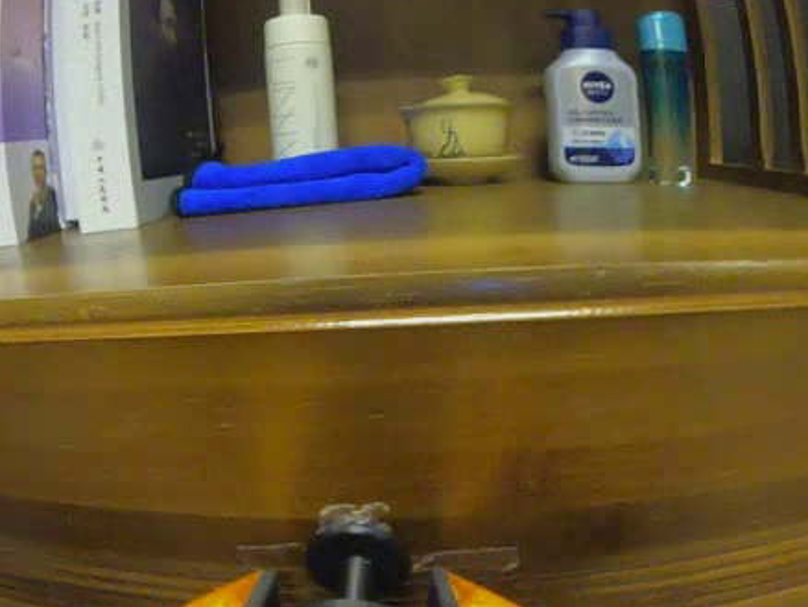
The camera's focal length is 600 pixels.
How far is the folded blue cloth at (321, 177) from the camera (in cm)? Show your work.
Physical span ≈ 13.2 cm
Opposite edges: (181, 191), (425, 167)
Apparent span = √((425 − 181)² + (191 − 167)²) = 245 px
Depth = focal length × physical span ÷ apparent span = 600 × 13.2 ÷ 245 = 32.3 cm
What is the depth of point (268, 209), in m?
0.31
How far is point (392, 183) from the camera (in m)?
0.31
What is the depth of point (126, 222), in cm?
28.7
